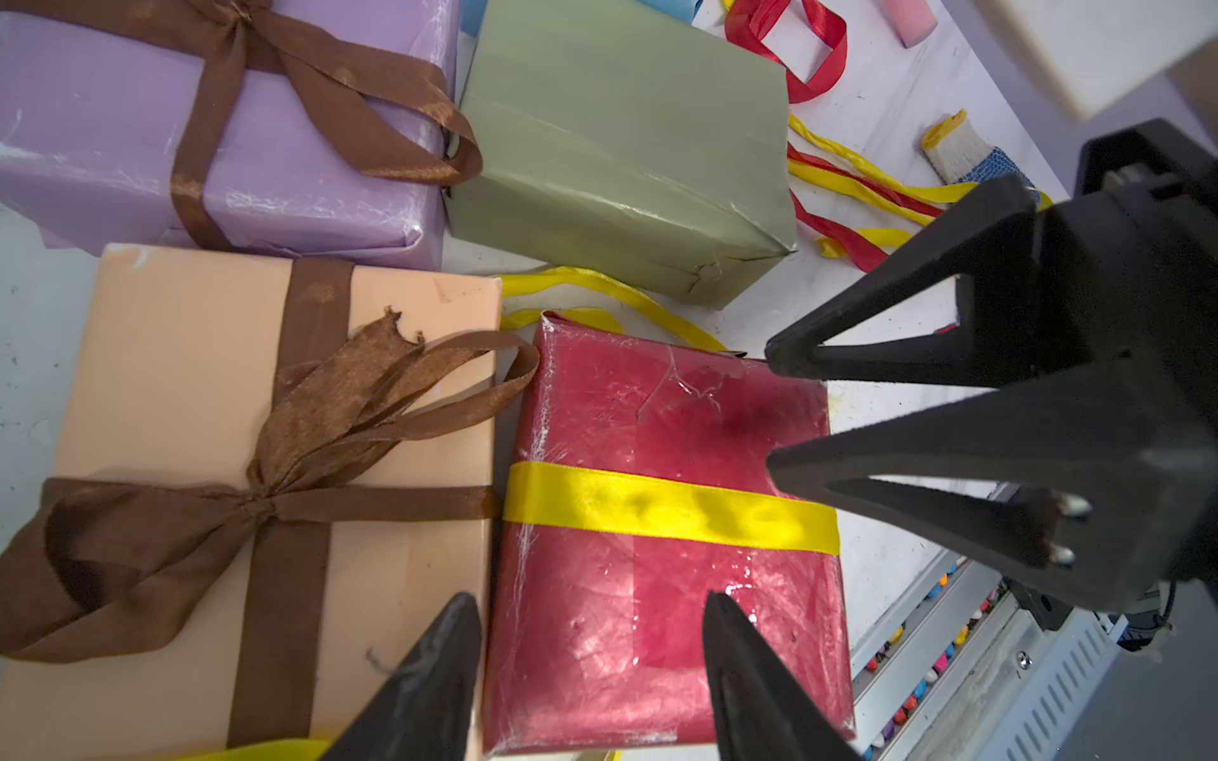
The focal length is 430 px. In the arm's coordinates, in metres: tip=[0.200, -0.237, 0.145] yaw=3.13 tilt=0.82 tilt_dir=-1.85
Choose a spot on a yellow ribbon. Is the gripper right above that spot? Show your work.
Yellow ribbon: pixel (556, 495)
Going straight down, the gripper lands at: (557, 586)
Offset right in the image ≈ -0.001 m
Offset up in the image ≈ 0.027 m
Image right, in the arm's axes = (cos(yaw), sin(yaw)) = (cos(3.13), sin(3.13)) = (-1.000, 0.012)
Image up, in the arm's axes = (-sin(yaw), cos(yaw)) = (-0.012, -1.000)
Move = offset right · image right + offset up · image up = -0.001 · (-1.000, 0.012) + 0.027 · (-0.012, -1.000) = (0.001, -0.027) m
Goal = tip + move = (0.200, -0.237) + (0.001, -0.027) = (0.201, -0.264) m
Length of the move = √(0.001² + (-0.027)²) = 0.027 m
Lined up (within 0.02 m)? 0.027 ≥ 0.02, so no
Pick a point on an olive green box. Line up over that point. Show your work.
Olive green box: pixel (628, 117)
Going straight down, the gripper lands at: (557, 586)
Offset right in the image ≈ 0.030 m
Offset up in the image ≈ 0.197 m
Image right, in the arm's axes = (cos(yaw), sin(yaw)) = (cos(3.13), sin(3.13)) = (-1.000, 0.012)
Image up, in the arm's axes = (-sin(yaw), cos(yaw)) = (-0.012, -1.000)
Move = offset right · image right + offset up · image up = 0.030 · (-1.000, 0.012) + 0.197 · (-0.012, -1.000) = (-0.032, -0.197) m
Goal = tip + move = (0.200, -0.237) + (-0.032, -0.197) = (0.168, -0.434) m
Length of the move = √((-0.032)² + (-0.197)²) = 0.200 m
Lined up to begin with (within 0.02 m)? 0.200 ≥ 0.02, so no
